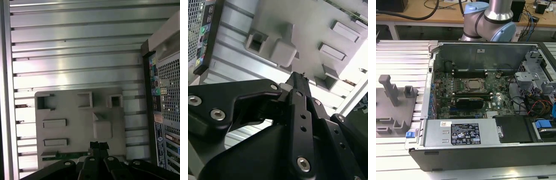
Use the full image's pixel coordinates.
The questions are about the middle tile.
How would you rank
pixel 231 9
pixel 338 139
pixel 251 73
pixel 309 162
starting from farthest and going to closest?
pixel 251 73, pixel 231 9, pixel 338 139, pixel 309 162

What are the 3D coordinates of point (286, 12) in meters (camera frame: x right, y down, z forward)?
(0.016, -0.147, 0.315)

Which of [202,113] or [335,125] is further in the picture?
[335,125]

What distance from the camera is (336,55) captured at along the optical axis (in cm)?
34.0

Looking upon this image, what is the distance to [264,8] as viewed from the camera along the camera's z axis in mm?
316

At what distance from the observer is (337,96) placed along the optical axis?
0.412 meters

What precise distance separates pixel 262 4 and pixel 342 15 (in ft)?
0.498

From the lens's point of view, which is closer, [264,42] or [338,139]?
[338,139]

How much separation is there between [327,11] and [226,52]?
0.224m

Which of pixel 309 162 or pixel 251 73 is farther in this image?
pixel 251 73

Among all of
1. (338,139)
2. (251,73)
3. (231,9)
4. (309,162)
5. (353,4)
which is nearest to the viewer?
(309,162)

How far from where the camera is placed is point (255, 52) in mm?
321

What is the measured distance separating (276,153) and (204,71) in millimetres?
336

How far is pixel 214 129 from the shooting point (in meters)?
0.068

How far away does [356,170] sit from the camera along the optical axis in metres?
0.070

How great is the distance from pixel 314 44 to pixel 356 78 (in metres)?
0.132

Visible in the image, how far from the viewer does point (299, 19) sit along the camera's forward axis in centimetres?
31.9

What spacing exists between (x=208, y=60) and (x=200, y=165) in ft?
1.115

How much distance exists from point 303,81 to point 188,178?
99.8cm

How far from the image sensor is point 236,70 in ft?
1.300

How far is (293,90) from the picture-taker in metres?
0.123

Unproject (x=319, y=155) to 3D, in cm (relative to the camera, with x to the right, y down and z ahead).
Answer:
(2.0, 3.3, 8.2)

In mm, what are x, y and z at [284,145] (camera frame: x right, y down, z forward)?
(3, 25, 75)
